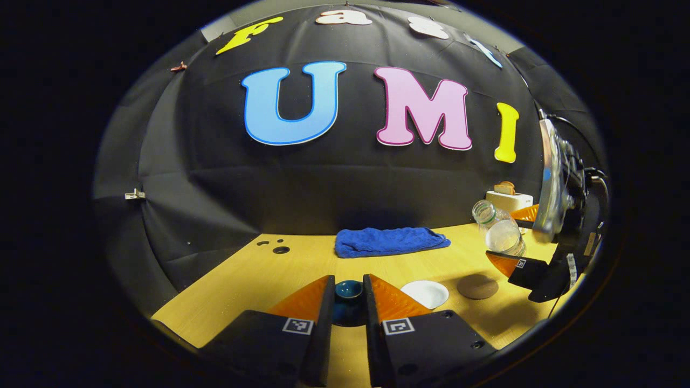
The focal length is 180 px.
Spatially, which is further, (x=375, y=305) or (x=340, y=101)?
(x=340, y=101)

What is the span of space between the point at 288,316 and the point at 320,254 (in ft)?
1.346

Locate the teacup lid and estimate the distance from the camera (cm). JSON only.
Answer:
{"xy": [349, 291], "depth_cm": 12.0}

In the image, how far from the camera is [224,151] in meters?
0.443

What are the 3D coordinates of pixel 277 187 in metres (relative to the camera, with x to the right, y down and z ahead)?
(-0.214, -0.036, 0.516)

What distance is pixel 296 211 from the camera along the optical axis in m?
0.560

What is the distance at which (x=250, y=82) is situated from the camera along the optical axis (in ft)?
1.199

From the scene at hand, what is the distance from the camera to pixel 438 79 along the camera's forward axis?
1.279 feet

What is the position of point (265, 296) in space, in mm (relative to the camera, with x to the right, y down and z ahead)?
(-153, 214, 255)

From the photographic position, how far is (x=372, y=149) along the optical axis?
479mm

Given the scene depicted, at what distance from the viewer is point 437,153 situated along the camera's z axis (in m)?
0.484

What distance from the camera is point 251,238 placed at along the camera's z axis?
0.584m

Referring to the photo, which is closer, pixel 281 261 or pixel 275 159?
pixel 281 261

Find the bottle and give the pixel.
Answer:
[498, 232]

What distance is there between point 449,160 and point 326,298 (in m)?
0.580

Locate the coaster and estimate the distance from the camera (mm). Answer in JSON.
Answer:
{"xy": [477, 286], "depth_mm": 221}

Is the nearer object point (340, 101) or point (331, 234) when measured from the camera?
point (340, 101)

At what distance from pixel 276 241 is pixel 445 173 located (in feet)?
2.103

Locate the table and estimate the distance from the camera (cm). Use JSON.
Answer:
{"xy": [259, 275], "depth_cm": 33.1}

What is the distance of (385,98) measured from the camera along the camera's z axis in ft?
1.387

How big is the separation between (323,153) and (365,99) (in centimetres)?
22.6
